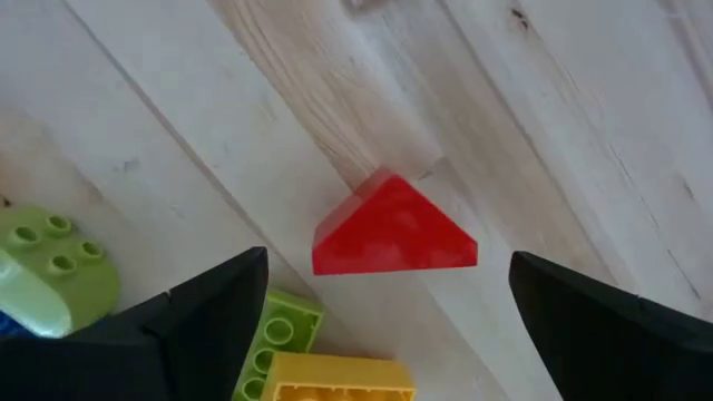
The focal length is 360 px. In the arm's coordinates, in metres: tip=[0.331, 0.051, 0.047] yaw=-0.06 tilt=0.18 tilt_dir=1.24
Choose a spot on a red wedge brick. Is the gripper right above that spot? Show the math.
Red wedge brick: at (392, 227)
Where the gripper would land: (382, 239)
Gap right in the image ≈ 0.004 m
Gap up in the image ≈ 0.005 m
Image right, in the arm's axes = (cos(yaw), sin(yaw)) = (cos(-0.06), sin(-0.06)) = (0.998, -0.060)
Image up, in the arm's axes = (-sin(yaw), cos(yaw)) = (0.060, 0.998)
Move = gap right × image right + gap up × image up = 0.004 × (0.998, -0.060) + 0.005 × (0.060, 0.998) = (0.004, 0.005) m
Goal = tip + move = (0.331, 0.051) + (0.004, 0.005) = (0.335, 0.056) m
Distance to move = √(0.004² + 0.005²) = 0.006 m
Lined up (within 0.02 m)? 0.006 < 0.02, so yes
